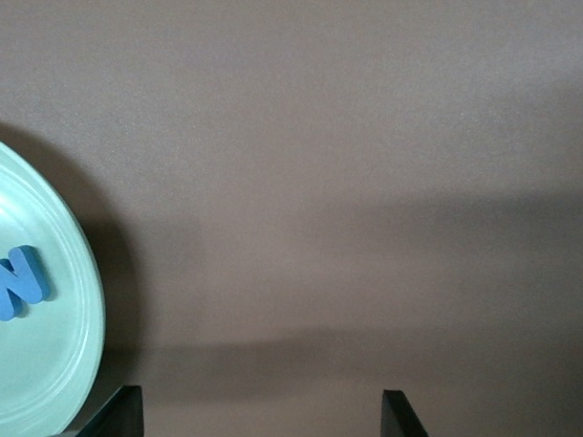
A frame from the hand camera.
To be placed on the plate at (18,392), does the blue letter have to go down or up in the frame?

down

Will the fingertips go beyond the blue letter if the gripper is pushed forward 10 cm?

Yes.

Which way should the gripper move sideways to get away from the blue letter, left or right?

right

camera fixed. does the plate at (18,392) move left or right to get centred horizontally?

right

